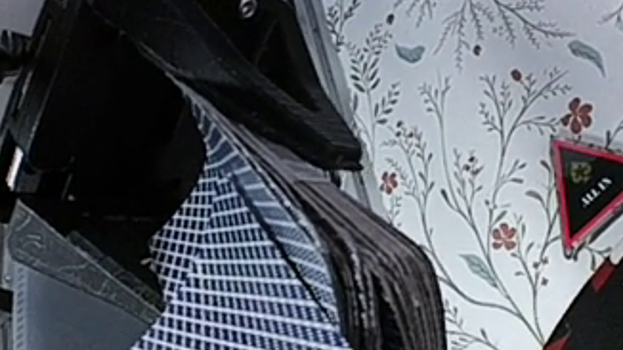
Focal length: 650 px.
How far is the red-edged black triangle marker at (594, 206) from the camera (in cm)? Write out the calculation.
True size ≈ 4.6 cm
Opposite edges: (588, 239), (605, 150)
Size in the image = sqrt((605 - 588)^2 + (239 - 150)^2) = 91 px
Distance from the camera = focal length * true size / size in the image = 650 * 4.6 / 91 = 32.9 cm
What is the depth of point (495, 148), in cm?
37.1
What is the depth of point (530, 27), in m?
0.39
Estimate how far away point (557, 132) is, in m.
0.35
